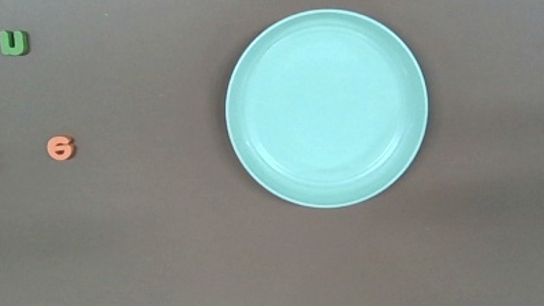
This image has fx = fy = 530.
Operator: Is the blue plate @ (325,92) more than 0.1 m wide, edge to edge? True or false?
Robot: true
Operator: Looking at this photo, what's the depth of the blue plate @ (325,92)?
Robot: approximately 0.535 m
